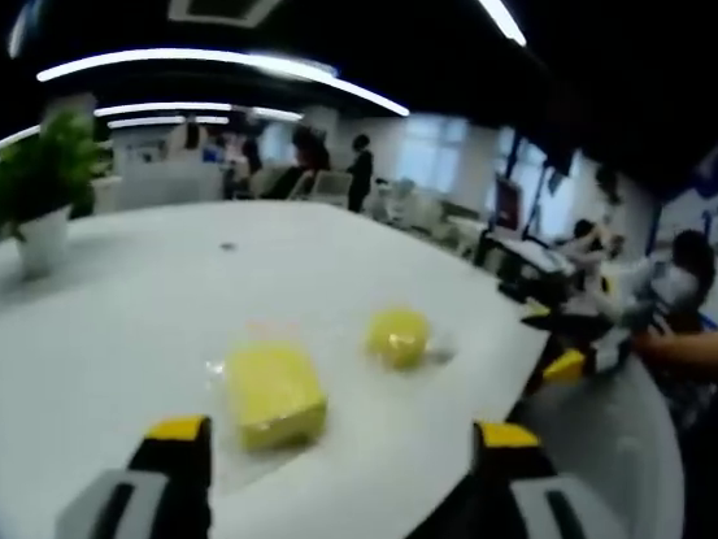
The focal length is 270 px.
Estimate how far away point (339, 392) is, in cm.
26.9
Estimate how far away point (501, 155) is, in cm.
340.6
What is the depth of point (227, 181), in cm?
294.9
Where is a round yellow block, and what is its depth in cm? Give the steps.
Pixel: (399, 333)
Endpoints: (371, 328), (425, 346)
Apparent size = √((425 - 371)² + (346 - 328)²) = 57 px
Actual size ≈ 7.1 cm
Depth = focal length × actual size / apparent size = 270 × 7.1 / 57 = 33.6 cm
